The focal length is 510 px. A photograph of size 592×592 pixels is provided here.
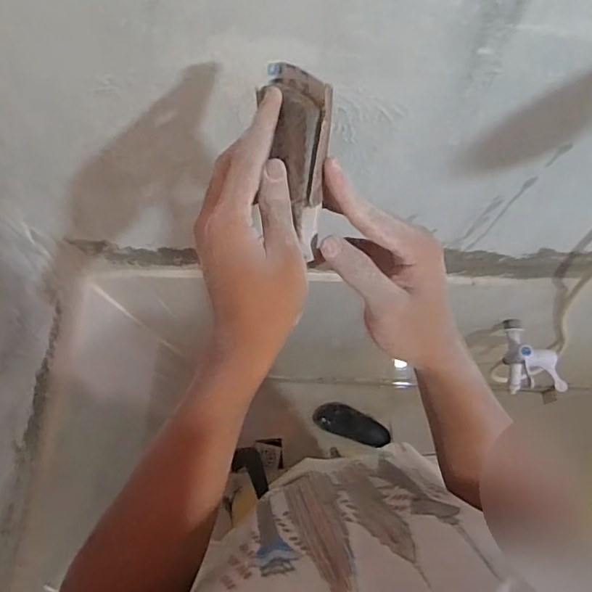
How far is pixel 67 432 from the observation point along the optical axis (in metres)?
0.867

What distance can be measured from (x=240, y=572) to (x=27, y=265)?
0.569 meters

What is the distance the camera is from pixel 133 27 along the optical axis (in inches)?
15.20

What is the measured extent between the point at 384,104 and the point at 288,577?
0.384m

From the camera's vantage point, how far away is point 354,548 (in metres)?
0.331

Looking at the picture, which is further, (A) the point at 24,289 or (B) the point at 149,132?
(A) the point at 24,289

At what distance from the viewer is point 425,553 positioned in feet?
1.027

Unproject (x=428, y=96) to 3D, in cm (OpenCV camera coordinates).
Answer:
(11.6, -17.5, 45.1)

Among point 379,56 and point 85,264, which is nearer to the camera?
point 379,56

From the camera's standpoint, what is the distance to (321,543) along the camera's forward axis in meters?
0.353

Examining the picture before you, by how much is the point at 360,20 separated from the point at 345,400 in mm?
1647

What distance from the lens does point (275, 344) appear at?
0.342 m

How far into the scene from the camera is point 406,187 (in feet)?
1.977

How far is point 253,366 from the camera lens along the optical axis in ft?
1.130

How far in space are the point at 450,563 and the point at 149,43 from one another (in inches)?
16.54

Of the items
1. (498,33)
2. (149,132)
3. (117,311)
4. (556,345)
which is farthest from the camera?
(556,345)

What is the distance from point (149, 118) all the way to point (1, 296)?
350 millimetres

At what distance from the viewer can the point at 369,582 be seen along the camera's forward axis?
297mm

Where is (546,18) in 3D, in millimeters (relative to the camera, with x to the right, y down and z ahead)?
(179, -199, 368)

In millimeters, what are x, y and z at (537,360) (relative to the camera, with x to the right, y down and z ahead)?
(493, 131, 1050)

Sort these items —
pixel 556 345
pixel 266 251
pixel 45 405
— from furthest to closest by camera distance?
pixel 556 345
pixel 45 405
pixel 266 251

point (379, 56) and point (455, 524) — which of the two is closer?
point (455, 524)

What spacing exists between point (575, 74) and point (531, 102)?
41 millimetres
